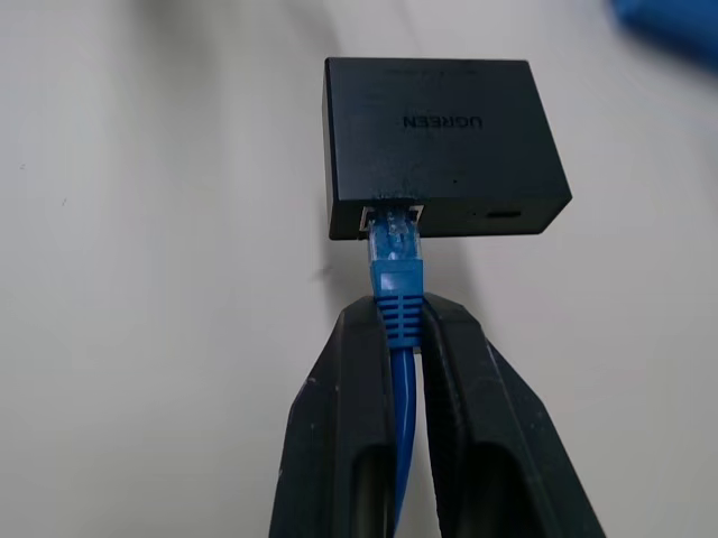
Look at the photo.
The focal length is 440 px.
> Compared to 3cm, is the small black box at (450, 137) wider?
Yes
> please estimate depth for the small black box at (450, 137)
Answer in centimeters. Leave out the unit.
11
